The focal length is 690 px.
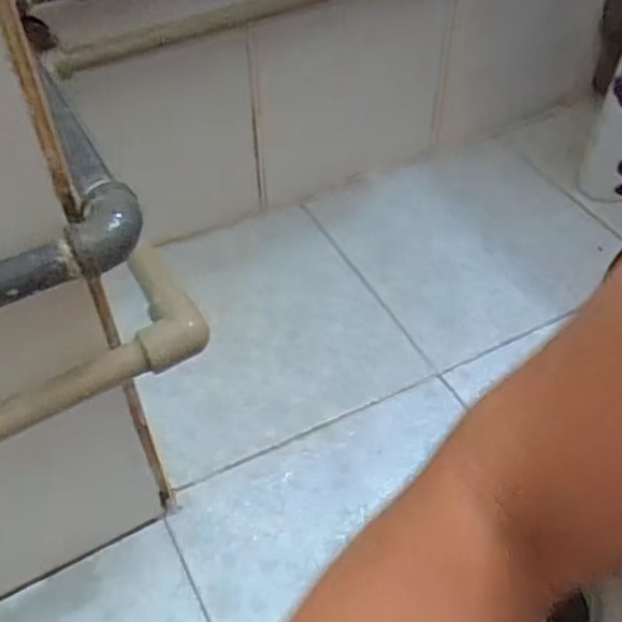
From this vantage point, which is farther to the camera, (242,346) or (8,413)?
(242,346)

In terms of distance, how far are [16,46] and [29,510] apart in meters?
0.399

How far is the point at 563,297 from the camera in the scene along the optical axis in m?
0.754

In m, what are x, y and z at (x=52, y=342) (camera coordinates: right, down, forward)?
(-0.158, 0.019, 0.412)

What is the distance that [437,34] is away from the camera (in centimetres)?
82.0

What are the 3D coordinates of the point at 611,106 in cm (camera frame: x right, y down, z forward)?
(33.5, -22.8, 79.1)

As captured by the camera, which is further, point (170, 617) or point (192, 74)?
point (192, 74)

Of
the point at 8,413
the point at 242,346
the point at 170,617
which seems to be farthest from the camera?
the point at 242,346

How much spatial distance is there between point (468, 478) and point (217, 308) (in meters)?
0.502

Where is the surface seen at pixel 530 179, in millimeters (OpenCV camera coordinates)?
(272, -163, 874)

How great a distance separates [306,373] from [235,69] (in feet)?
1.056

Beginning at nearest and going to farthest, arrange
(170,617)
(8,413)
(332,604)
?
(332,604) → (8,413) → (170,617)

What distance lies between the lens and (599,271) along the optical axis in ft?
2.514

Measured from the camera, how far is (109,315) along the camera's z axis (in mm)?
411

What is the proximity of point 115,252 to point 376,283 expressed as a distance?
0.479 metres

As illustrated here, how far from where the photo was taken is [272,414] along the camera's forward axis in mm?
659

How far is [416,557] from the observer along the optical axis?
0.873 ft

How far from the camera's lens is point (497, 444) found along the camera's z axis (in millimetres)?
269

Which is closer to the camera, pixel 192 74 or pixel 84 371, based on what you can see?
pixel 84 371

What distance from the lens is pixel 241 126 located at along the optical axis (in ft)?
2.626

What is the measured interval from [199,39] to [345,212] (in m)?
0.287

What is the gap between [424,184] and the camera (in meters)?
0.879

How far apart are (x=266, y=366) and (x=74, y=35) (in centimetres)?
35.5
